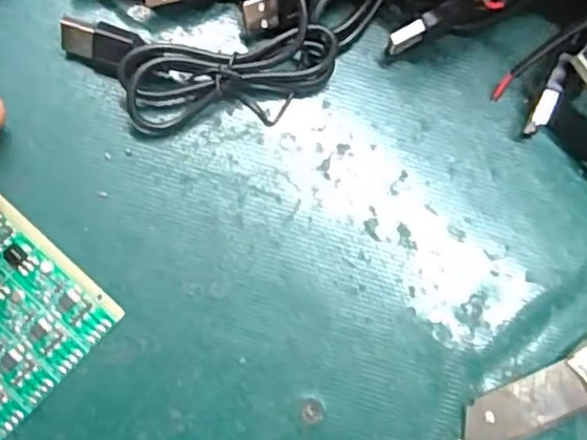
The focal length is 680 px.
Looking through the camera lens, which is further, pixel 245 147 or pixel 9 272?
pixel 245 147

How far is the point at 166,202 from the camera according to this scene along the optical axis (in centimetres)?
23.6

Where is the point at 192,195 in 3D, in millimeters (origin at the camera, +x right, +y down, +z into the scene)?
(-36, -8, 238)

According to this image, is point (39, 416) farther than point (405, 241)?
No

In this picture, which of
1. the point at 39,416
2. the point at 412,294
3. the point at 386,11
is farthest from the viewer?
the point at 386,11

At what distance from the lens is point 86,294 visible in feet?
0.73

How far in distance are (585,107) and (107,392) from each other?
0.20 m

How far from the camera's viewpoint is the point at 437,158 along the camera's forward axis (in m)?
0.25

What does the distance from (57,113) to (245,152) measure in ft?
0.23

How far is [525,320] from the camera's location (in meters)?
0.24

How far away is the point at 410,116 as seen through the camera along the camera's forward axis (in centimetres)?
25.4

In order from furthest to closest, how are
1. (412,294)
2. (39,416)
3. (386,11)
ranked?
(386,11), (412,294), (39,416)

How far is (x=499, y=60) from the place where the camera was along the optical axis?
0.26m

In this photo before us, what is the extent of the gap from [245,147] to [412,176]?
6.0 cm

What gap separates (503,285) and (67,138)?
0.16m

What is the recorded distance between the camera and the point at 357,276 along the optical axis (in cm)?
23.7

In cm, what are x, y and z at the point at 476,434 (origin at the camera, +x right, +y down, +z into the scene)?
(6.0, 7.1, 22.8)

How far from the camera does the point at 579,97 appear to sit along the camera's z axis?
262 mm

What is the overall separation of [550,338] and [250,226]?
0.359ft

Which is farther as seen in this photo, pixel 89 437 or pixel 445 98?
pixel 445 98

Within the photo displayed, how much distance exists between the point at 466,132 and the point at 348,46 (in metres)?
0.05

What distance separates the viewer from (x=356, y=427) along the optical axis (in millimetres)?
225

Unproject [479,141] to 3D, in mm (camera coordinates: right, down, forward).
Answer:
(66, -28, 255)
